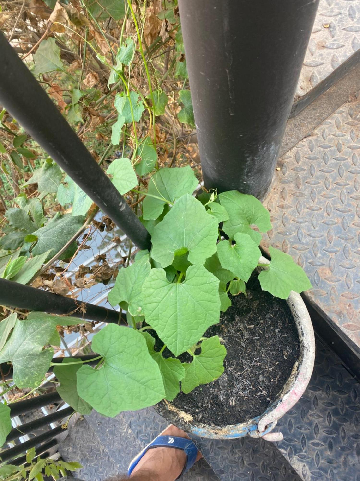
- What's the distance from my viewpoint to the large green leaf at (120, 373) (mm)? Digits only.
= 595
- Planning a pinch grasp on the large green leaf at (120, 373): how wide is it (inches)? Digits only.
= 4.9
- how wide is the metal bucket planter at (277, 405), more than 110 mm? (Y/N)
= Y.
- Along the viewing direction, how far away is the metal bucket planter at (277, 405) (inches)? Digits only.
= 28.9
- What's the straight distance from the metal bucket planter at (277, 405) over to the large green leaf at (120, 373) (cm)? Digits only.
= 30.7
